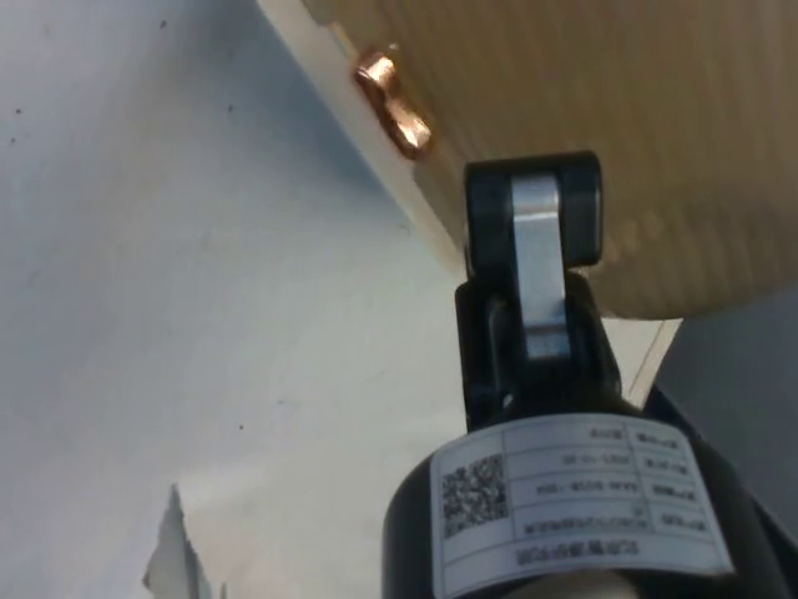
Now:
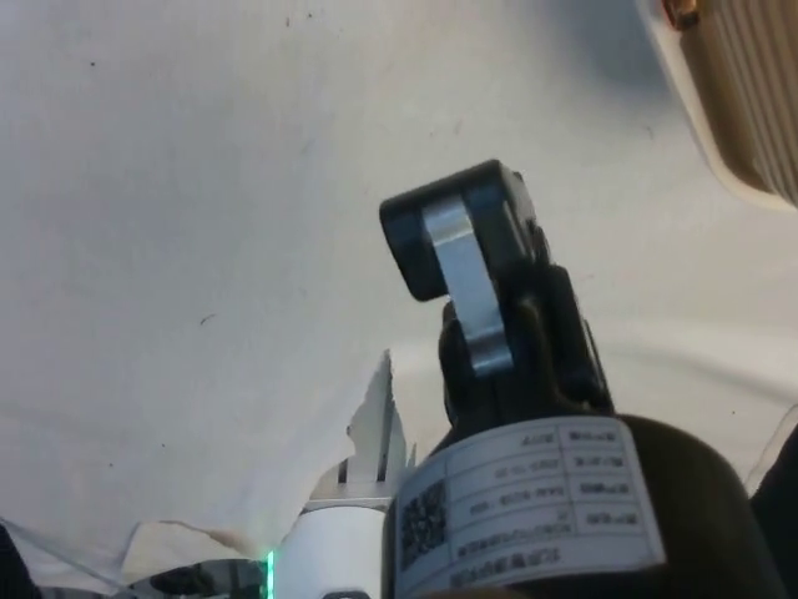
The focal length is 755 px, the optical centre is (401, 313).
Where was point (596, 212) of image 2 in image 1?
[370, 312]
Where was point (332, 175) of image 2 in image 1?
[72, 303]
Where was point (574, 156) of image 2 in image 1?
[335, 259]
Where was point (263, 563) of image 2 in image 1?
out of view
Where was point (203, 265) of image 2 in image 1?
out of view
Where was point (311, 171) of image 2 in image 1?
[46, 301]
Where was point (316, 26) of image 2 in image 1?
[24, 149]
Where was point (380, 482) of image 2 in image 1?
out of view
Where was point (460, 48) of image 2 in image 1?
[192, 161]
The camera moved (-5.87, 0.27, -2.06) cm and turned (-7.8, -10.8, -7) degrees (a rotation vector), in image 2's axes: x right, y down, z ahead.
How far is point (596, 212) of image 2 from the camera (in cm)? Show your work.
Same point in image 1: (370, 312)
Lens distortion: small
Without the rotation = (370, 312) rotated by (7.8, 10.8, 7) degrees = (520, 213)
Shift in x = 520 - 596 = -76 px
Pixels from centre = 520 - 401 = 119 px
Depth = (focal length * move right - pixels from centre * move ahead) / shift = (755 * (-5.87) - 119 * (-2.06)) / (-76) = (-4431.85 - (-245.14)) / (-76) = -4186.71 / (-76) = 55.1 cm
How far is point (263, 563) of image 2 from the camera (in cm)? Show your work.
Same point in image 1: out of view, so can't triangulate
Depth by eye ~ 82.1 cm
